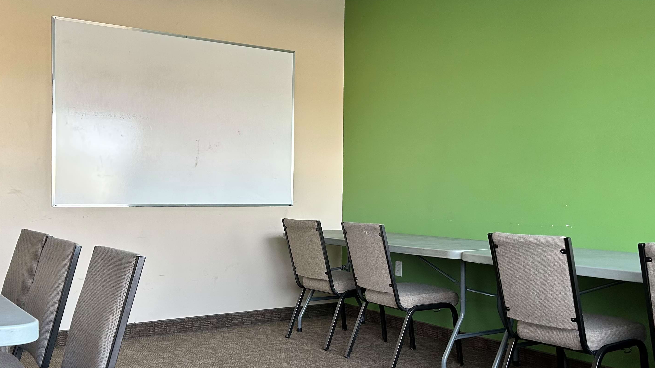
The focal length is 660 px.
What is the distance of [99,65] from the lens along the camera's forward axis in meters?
4.37

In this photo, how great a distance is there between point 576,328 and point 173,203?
9.57 feet

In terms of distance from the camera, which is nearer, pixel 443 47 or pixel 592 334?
pixel 592 334

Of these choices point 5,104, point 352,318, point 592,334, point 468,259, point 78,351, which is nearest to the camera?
point 78,351

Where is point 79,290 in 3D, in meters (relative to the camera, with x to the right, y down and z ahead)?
(-1.69, 0.73, 4.43)

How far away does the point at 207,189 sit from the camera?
15.8 feet

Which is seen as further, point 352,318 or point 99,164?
point 352,318

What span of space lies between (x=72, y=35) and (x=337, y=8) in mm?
2176

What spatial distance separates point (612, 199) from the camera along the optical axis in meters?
3.52

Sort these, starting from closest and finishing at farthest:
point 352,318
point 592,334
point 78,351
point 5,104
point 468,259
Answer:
point 78,351 → point 592,334 → point 468,259 → point 5,104 → point 352,318

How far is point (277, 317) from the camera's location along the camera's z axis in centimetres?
512

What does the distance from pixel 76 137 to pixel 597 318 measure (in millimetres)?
3269

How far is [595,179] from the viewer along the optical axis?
3600 millimetres

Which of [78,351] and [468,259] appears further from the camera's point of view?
[468,259]

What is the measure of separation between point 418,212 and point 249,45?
1.77 meters

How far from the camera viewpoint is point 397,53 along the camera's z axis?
4990mm

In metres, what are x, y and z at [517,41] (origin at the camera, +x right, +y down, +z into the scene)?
(1.15, -0.86, 4.08)

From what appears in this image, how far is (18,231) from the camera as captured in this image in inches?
161

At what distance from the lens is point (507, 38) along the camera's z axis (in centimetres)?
415

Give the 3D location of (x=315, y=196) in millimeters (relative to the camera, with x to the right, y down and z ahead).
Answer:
(-99, 104, 5356)

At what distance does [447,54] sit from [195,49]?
1775 millimetres

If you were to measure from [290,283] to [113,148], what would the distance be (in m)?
1.74

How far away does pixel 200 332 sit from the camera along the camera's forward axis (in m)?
4.68
